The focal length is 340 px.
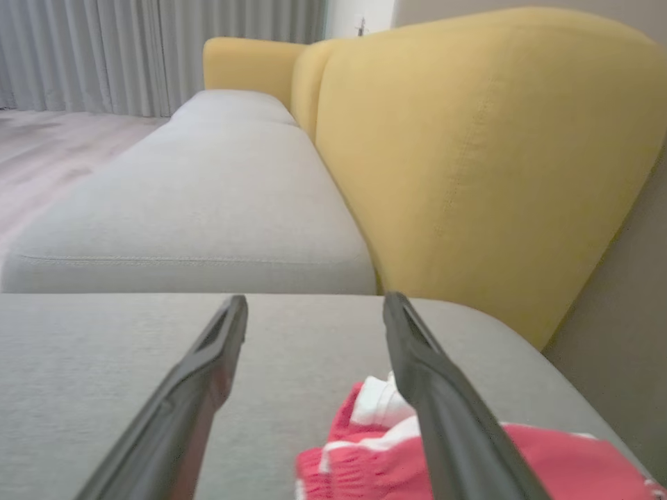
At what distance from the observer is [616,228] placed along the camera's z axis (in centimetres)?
49.7

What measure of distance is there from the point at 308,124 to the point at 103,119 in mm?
2331

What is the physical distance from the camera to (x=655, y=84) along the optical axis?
411 millimetres

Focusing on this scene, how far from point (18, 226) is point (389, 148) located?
132.2cm

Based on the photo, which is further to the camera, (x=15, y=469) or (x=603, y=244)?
(x=603, y=244)

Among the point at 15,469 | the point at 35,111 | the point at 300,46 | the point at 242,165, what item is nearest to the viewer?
the point at 15,469

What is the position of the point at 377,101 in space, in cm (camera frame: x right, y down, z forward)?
(8.7, -29.6, 71.8)

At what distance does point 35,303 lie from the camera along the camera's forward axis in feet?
0.99

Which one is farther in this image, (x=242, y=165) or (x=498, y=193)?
(x=242, y=165)

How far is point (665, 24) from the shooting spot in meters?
0.43

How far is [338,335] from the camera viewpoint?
12.33 inches

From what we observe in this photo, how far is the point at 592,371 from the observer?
0.53m

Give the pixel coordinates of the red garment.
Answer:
(574,461)

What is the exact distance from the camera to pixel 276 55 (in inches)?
94.75

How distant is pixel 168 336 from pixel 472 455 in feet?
0.91

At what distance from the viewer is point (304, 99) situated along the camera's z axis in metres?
1.69

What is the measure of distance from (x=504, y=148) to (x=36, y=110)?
393.3 centimetres

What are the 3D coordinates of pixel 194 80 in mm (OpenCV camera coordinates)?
(-1239, -1508, 3092)
